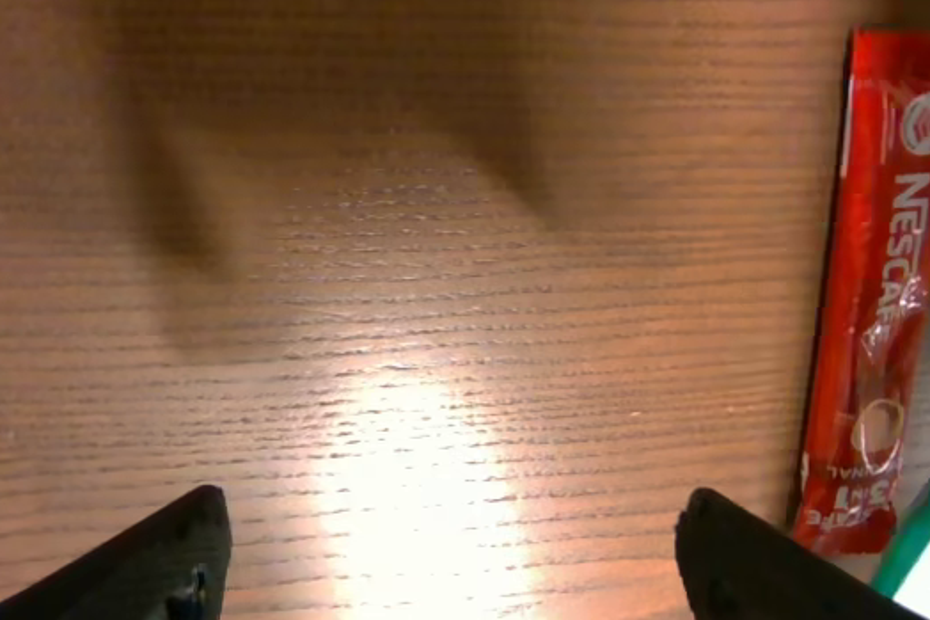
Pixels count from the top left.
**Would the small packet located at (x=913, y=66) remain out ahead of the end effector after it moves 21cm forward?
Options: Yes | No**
No

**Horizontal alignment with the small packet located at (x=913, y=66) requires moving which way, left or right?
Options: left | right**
right

